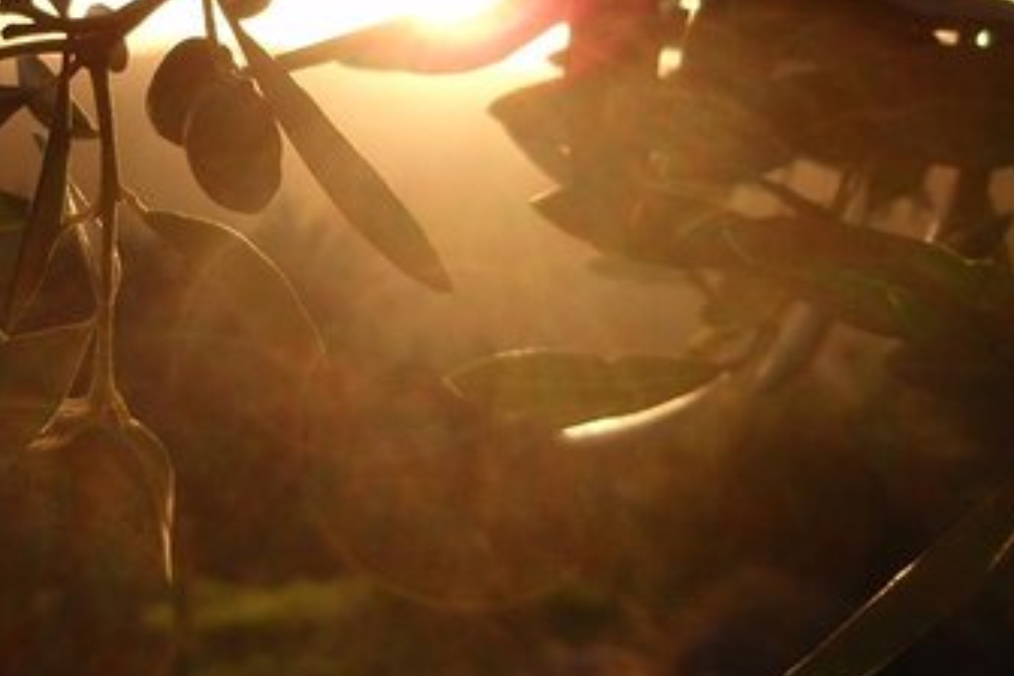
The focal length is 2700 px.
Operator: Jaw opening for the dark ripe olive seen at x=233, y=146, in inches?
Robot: 0.5 inches
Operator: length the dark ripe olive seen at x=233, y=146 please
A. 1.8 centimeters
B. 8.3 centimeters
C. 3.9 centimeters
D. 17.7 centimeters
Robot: A
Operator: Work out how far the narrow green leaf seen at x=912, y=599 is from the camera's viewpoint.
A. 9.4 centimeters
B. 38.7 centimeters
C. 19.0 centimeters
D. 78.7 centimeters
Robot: B
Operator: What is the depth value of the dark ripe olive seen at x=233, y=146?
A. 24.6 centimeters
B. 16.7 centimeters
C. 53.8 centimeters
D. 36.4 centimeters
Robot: D
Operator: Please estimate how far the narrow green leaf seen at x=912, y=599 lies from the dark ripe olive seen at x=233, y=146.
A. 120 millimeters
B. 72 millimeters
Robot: A
